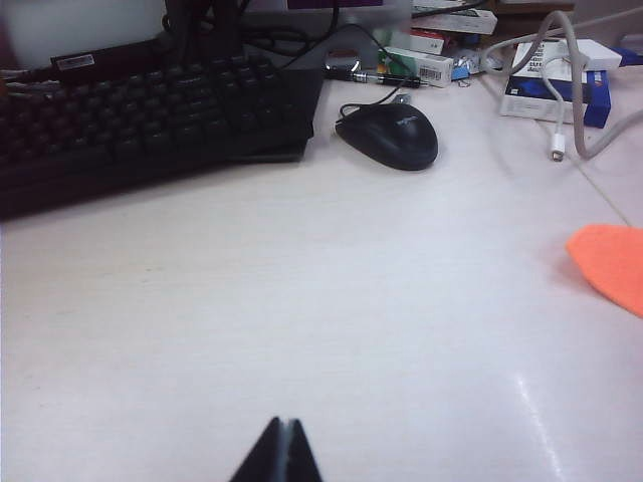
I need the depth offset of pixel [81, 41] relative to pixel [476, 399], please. Around 12.7 inches
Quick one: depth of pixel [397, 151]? Around 15.1 inches
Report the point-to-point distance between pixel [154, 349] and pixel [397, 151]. Around 9.6 inches
